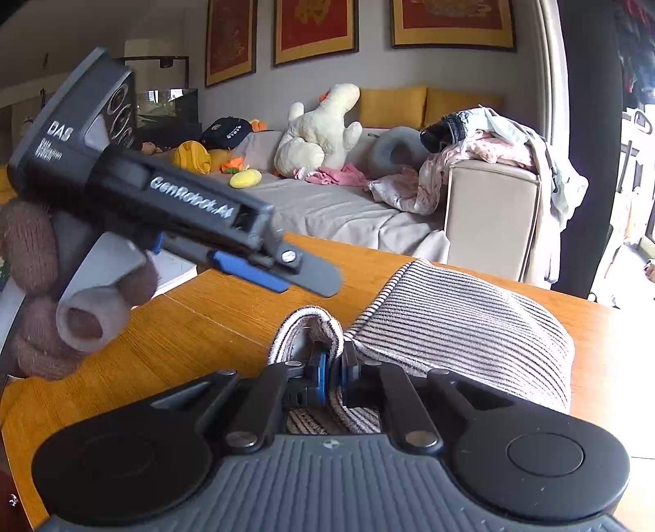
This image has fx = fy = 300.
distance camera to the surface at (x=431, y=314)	171 millimeters
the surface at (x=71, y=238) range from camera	116 millimeters
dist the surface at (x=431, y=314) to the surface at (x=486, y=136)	754 millimeters
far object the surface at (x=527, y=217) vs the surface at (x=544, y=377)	The surface at (x=527, y=217)
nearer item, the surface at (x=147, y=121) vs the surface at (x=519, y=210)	The surface at (x=519, y=210)
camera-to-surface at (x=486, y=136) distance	688 millimeters
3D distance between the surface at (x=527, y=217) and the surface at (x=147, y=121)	2890 millimeters
